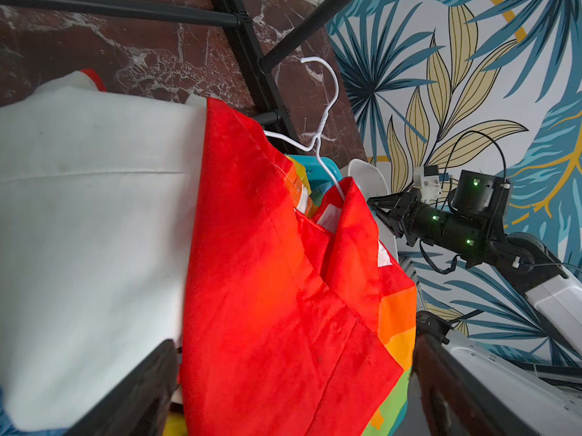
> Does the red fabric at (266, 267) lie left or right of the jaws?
left
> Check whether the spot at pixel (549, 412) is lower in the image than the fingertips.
yes
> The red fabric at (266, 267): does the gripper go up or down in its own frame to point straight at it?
down
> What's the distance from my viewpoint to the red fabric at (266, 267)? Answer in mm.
~178 mm
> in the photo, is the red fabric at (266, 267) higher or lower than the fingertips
higher
